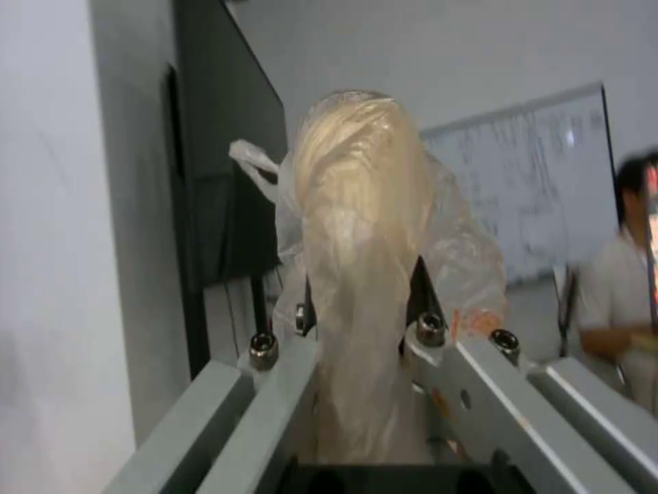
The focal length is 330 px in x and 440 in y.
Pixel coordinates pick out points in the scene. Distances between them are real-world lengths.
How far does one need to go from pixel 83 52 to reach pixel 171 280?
42.5cm

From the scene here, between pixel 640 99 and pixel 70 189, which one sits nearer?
pixel 70 189

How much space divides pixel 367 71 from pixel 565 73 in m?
1.474

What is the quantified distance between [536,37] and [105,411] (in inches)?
120.33

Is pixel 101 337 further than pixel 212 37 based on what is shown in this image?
No

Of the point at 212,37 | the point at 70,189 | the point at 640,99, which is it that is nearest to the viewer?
the point at 70,189

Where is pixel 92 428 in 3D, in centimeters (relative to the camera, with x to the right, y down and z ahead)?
(-52.2, 30.0, 71.4)

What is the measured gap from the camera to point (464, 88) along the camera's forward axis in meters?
2.536

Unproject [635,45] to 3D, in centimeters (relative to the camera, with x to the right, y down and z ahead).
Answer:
(222.3, -109.5, 241.5)

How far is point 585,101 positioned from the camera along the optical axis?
2.467 meters

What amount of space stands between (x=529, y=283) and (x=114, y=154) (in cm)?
272.7

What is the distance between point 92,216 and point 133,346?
0.229 metres

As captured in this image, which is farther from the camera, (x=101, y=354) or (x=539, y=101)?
(x=539, y=101)

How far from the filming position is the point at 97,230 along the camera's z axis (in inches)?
27.56

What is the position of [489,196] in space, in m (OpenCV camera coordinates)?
(1.228, -0.284, 2.562)

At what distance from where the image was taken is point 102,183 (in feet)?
2.285

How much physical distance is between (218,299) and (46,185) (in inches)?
20.39

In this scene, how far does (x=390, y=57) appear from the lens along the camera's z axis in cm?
258.6

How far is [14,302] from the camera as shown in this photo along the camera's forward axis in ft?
2.370

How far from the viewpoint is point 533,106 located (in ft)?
8.218

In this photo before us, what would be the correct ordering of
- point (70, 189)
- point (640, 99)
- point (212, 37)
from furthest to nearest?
point (640, 99), point (212, 37), point (70, 189)

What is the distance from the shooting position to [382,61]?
259.4cm

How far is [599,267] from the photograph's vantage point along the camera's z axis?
61.73 inches
